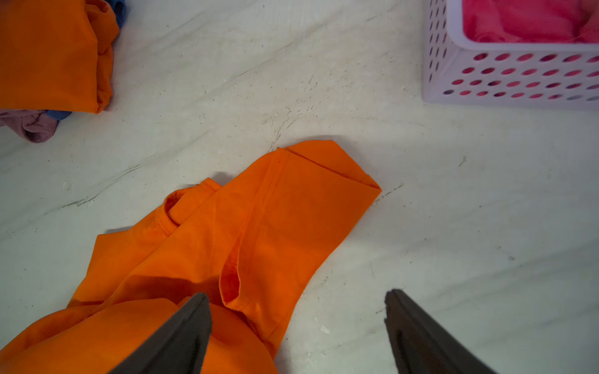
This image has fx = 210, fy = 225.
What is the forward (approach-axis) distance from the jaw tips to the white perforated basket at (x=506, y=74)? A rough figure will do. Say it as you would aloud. five inches
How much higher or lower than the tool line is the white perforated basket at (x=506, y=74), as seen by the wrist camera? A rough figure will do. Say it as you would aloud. up three inches
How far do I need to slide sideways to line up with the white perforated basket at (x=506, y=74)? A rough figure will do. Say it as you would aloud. right seven inches
